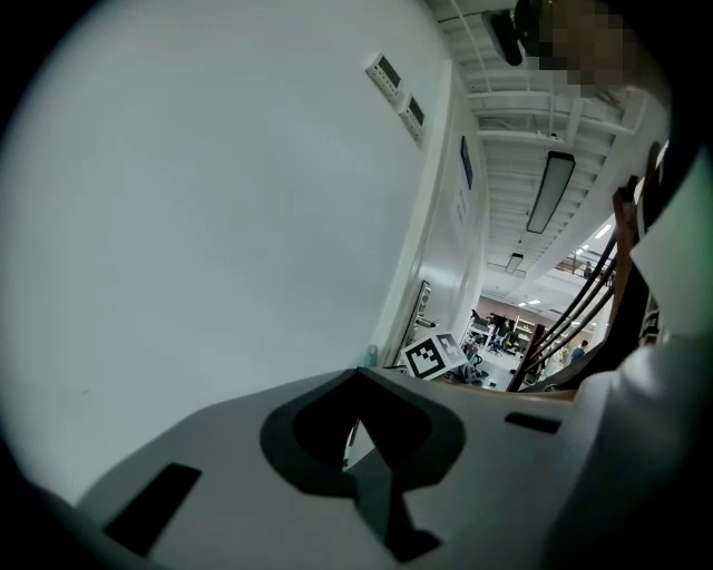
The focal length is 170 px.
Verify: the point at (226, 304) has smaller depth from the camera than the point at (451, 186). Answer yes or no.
yes
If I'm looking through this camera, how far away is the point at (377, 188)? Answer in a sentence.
Along the camera's viewing axis, the point at (377, 188) is 258 mm out.
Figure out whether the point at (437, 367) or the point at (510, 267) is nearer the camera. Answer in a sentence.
When the point at (510, 267) and the point at (437, 367) are compared by distance to the camera, the closer is the point at (437, 367).
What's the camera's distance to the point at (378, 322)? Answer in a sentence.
The point at (378, 322) is at a depth of 379 mm.
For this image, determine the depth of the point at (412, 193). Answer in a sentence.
The point at (412, 193) has a depth from the camera of 337 mm.
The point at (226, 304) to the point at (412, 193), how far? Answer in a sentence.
The distance of the point at (226, 304) from the point at (412, 193) is about 391 mm.
